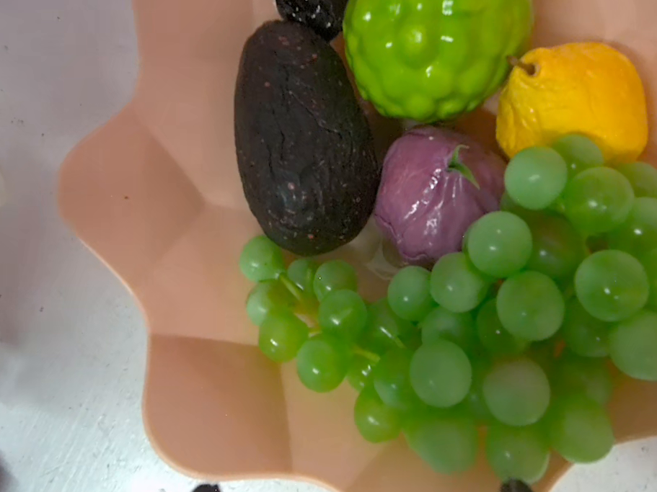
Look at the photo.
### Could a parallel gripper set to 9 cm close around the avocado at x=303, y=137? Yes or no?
yes

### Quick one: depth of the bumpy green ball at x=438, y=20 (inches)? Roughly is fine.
Estimated at 6 in.

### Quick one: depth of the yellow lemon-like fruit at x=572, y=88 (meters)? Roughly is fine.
The depth is 0.16 m.

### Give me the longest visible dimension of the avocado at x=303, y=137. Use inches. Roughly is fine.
3 in end to end.

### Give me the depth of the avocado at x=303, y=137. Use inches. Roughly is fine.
Around 7 in.

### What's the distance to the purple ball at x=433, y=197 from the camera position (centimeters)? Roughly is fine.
Around 17 cm.

